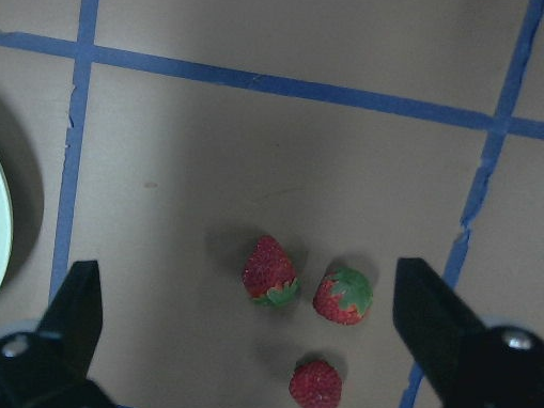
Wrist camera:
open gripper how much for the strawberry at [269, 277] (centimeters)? Roughly 3 cm.
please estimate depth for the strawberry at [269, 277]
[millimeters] That's 279 mm.
